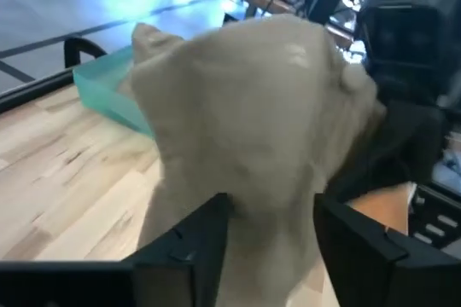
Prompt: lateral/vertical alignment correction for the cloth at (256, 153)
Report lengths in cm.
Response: left 0.7, up 1.6

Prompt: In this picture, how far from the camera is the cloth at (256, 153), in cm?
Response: 11.8

